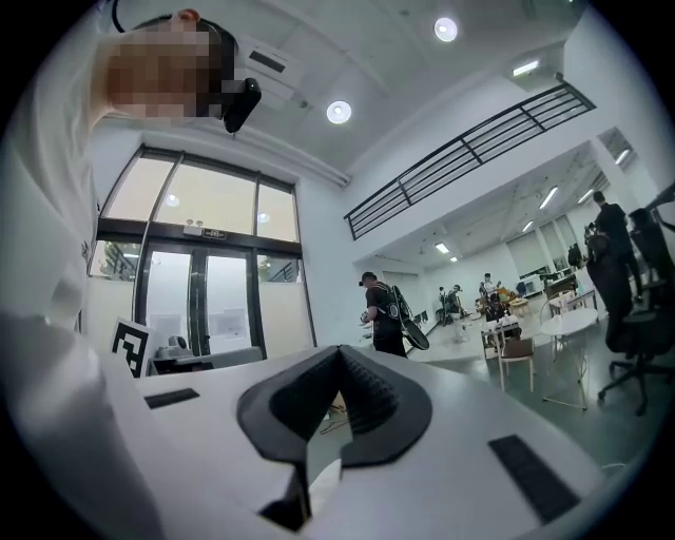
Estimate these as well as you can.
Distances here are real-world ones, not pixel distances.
(1) Give me the direct distance from the point at (362, 182) to the point at (339, 245). Roughly is fine. Tell me briefly.
Solution: Looks like 1.9 meters.
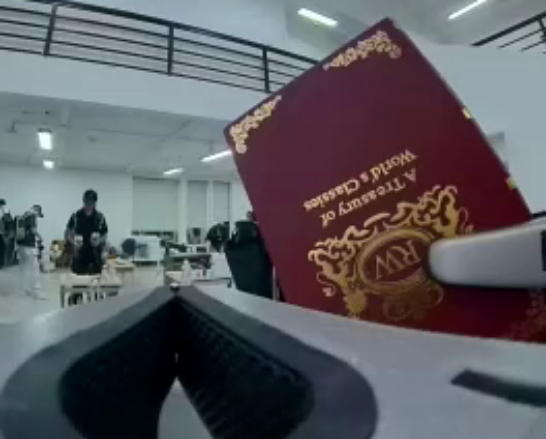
(2) Give me the direct distance from the point at (162, 208) to the point at (15, 48). Roughly is fine. Tell me briefly.
Solution: Looks like 6.1 meters.
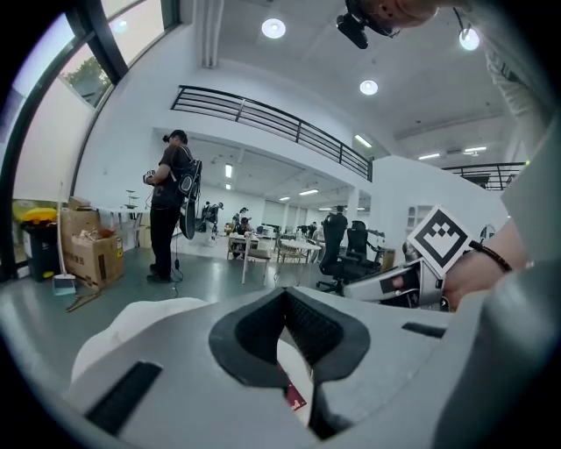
(3) Give me the direct distance from the point at (182, 122) to the point at (216, 277). Roughly is fine. Tell me briefly.
Solution: Looks like 3.1 meters.
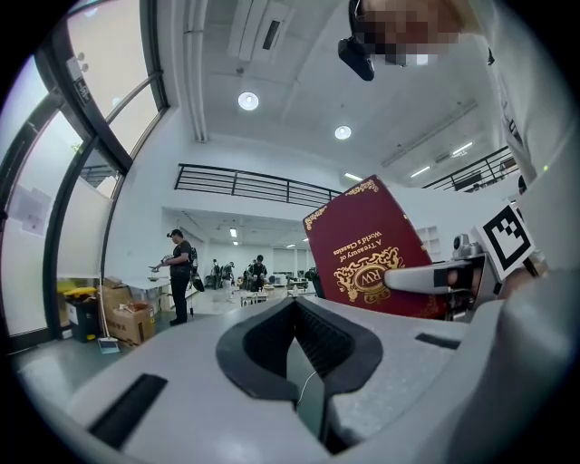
(4) Give me the direct distance from the point at (403, 179) to the point at (260, 135). Roughly is fine. Tell me briefly.
Solution: Looks like 8.6 meters.
